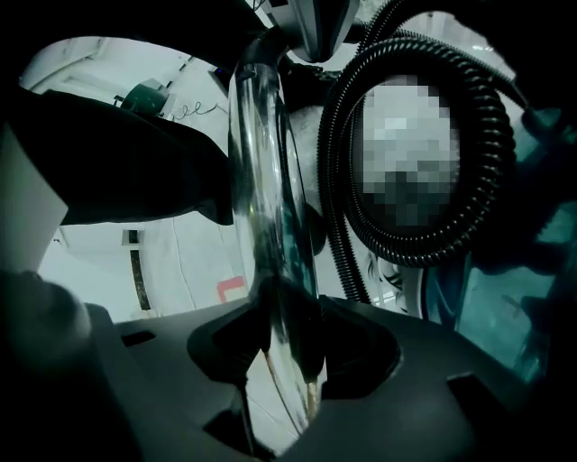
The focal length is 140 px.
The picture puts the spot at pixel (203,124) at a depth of 55 cm.
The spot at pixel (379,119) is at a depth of 23 cm.
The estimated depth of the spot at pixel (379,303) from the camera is 23 cm.
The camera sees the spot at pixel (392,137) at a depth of 22 cm.
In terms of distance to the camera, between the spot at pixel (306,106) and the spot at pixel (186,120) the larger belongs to the spot at pixel (186,120).
